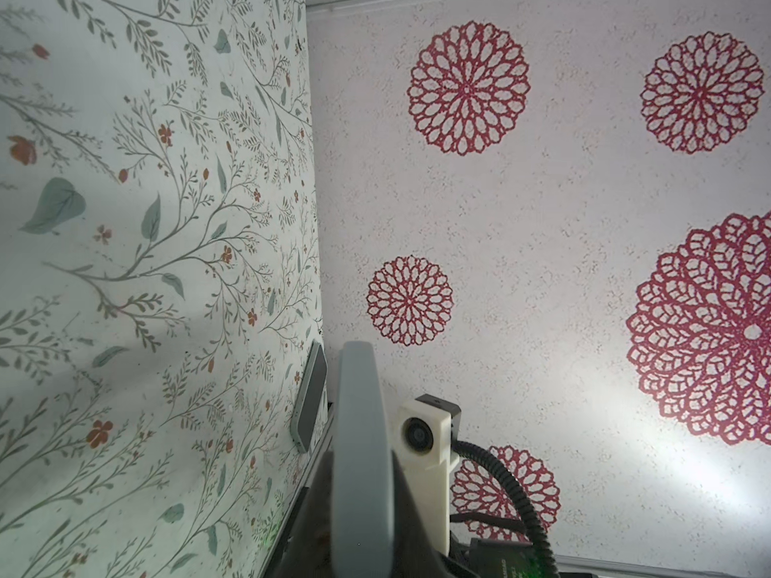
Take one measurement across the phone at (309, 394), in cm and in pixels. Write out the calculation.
Physical size ≈ 15.3 cm
Edges: (297, 446), (321, 345)
Apparent size = √((321 − 297)² + (446 − 345)²) = 104 px
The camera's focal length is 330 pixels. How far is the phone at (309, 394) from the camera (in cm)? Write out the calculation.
Distance = focal length × physical size ÷ apparent size = 330 × 15.3 ÷ 104 = 48.5 cm
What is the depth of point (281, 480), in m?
0.420
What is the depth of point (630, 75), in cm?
55.2
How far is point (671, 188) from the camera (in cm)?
56.1
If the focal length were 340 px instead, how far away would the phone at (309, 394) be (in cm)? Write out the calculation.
Distance = focal length × physical size ÷ apparent size = 340 × 15.3 ÷ 104 = 50.0 cm
